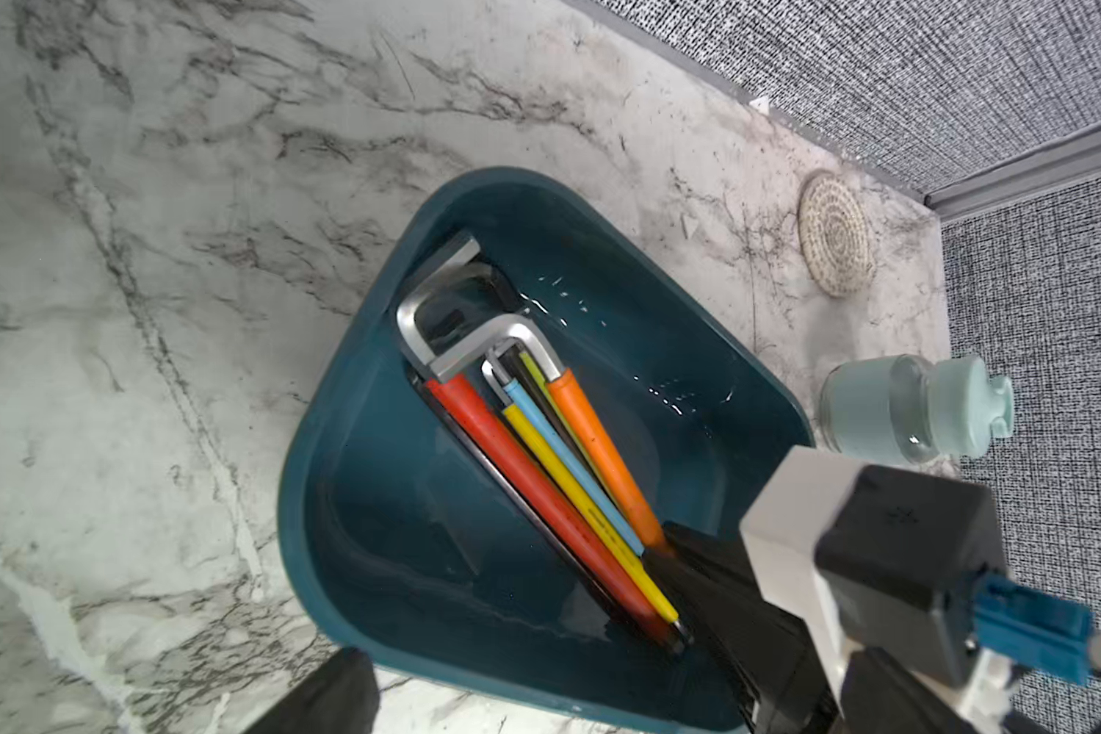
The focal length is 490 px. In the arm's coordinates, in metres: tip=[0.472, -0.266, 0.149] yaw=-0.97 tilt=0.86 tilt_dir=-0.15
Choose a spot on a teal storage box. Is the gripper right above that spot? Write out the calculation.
Teal storage box: pixel (425, 574)
Spot straight below the gripper: (397, 557)
Offset right in the picture ≈ 0.012 m
Offset up in the picture ≈ -0.007 m
Picture right, in the arm's axes = (cos(yaw), sin(yaw)) = (cos(-0.97), sin(-0.97)) = (0.565, -0.825)
Picture up, in the arm's axes = (-sin(yaw), cos(yaw)) = (0.825, 0.565)
Move = offset right × picture right + offset up × picture up = 0.012 × (0.565, -0.825) + (-0.007) × (0.825, 0.565) = (0.001, -0.014) m
Goal = tip + move = (0.472, -0.266) + (0.001, -0.014) = (0.473, -0.280) m
Distance to move = √(0.001² + (-0.014)²) = 0.014 m
Lined up (within 0.02 m)? 0.014 < 0.02, so yes
